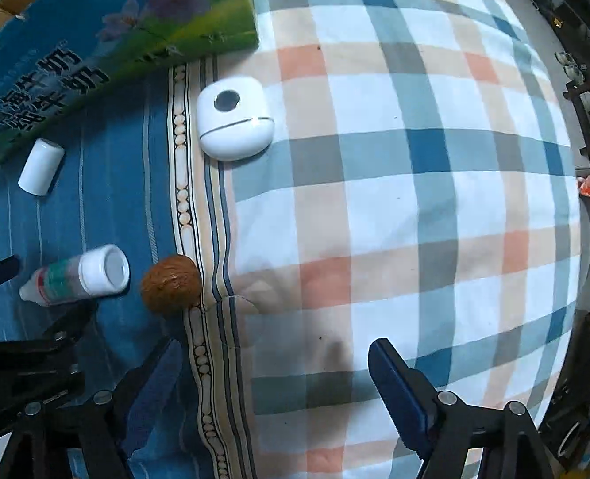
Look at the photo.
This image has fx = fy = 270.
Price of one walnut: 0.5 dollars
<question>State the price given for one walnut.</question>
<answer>0.5 dollars</answer>
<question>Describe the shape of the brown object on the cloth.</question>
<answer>It is roughly round, like a small ball.</answer>
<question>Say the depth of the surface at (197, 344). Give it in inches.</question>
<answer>Looks like 6.5in.</answer>
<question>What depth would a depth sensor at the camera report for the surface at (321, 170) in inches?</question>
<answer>It's about 6.4in away.</answer>
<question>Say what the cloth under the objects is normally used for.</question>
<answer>It is normally used to cover and protect a table.</answer>
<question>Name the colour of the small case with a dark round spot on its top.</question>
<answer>The case is white.</answer>
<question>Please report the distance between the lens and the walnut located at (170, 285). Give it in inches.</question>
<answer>Approximately 5.6in.</answer>
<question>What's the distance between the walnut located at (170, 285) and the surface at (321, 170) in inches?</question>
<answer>About 4.4in apart.</answer>
